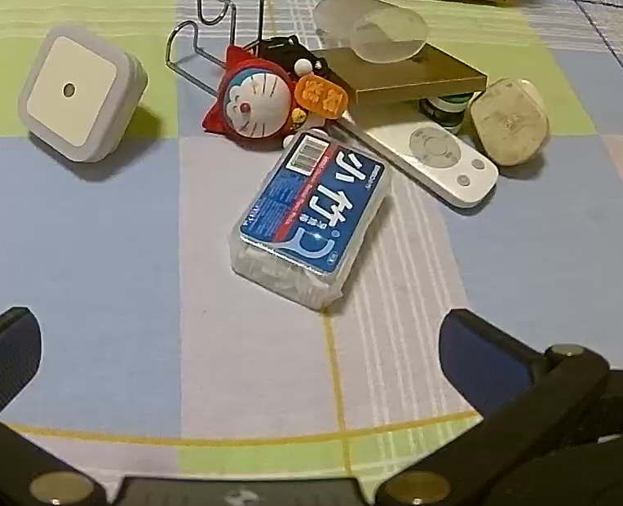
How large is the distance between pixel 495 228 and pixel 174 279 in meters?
0.18

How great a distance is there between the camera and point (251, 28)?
40.3 cm

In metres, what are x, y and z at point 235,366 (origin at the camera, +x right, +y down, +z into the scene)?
(-0.034, 0.052, 0.273)

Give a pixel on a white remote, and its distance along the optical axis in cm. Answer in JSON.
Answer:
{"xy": [443, 162], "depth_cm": 33.9}

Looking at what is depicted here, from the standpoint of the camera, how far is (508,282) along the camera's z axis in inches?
12.61

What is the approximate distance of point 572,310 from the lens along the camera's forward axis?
316 millimetres

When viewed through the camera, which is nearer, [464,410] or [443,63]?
[464,410]

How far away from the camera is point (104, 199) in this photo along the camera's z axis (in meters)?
0.31

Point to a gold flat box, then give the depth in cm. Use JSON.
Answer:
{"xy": [406, 77], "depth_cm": 34.2}

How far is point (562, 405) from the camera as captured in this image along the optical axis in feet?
0.27

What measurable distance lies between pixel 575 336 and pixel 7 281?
295 millimetres

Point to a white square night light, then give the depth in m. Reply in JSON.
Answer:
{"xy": [83, 96], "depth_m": 0.294}

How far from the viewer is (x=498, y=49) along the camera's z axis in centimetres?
43.4

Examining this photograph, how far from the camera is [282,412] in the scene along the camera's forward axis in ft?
0.87

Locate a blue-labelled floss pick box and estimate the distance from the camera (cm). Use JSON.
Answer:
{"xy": [314, 215], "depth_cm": 28.6}

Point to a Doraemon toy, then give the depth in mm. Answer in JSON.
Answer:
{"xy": [259, 104], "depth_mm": 314}

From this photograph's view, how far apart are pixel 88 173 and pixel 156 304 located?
0.296 feet

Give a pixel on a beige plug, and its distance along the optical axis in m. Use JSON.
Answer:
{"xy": [510, 122], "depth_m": 0.346}

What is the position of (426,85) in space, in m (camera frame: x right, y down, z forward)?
(0.067, -0.094, 0.334)

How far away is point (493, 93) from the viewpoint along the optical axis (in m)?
0.35

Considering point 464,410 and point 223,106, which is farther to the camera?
point 223,106

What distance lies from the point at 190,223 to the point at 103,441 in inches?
4.77

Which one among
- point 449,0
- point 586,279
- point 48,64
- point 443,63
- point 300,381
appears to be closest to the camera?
point 300,381
